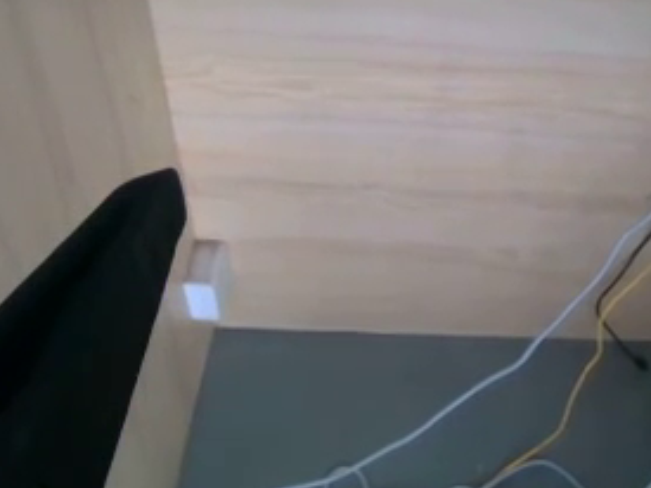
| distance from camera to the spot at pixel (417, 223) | 107.2 centimeters |
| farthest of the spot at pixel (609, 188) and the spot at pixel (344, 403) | the spot at pixel (344, 403) |
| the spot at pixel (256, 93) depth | 93.6 centimeters |
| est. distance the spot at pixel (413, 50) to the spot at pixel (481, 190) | 22.6 centimeters |
